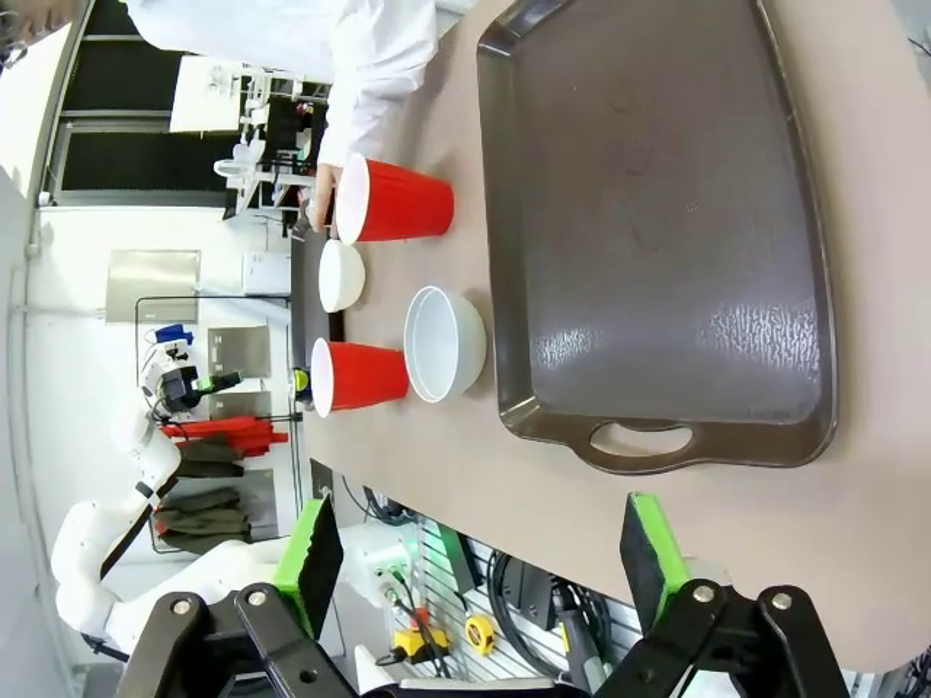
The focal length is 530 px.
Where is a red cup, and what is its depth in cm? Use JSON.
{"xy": [386, 202], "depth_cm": 49.9}
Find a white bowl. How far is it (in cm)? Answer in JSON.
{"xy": [441, 348], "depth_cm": 56.1}
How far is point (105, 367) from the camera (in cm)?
337.6
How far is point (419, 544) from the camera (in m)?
0.981
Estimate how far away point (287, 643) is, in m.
0.090
